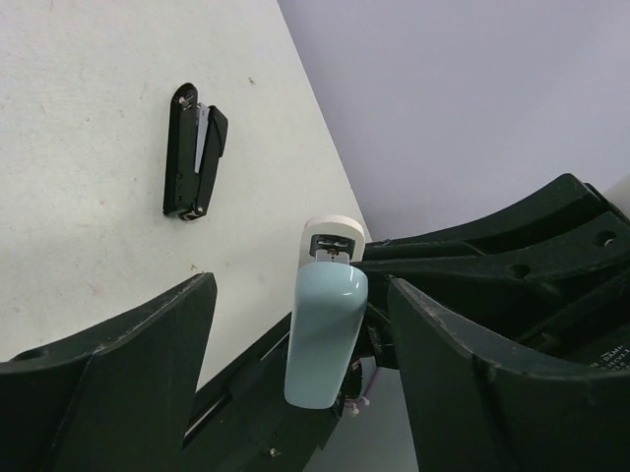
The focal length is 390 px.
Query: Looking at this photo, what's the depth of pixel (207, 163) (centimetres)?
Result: about 41.2 cm
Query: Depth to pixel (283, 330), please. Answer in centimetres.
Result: about 48.3 cm
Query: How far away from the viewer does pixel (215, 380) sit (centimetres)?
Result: about 38.4 cm
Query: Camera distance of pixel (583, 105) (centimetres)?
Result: about 57.5 cm
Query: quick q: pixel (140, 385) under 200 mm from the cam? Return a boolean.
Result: true
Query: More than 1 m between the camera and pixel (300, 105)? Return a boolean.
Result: false
